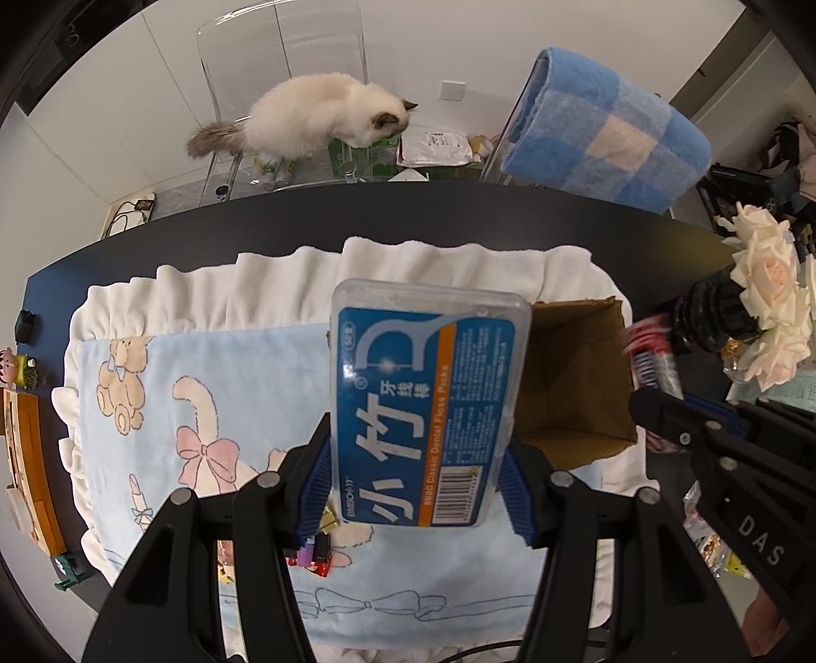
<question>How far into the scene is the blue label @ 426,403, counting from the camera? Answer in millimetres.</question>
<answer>83 mm</answer>
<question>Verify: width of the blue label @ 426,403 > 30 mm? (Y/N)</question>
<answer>Y</answer>
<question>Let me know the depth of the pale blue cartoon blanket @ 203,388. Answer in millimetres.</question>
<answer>281 mm</answer>
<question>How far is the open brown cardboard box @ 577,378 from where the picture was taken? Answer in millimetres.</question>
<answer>248 mm</answer>
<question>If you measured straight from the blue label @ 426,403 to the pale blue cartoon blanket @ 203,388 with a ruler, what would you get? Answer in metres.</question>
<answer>0.308 m</answer>
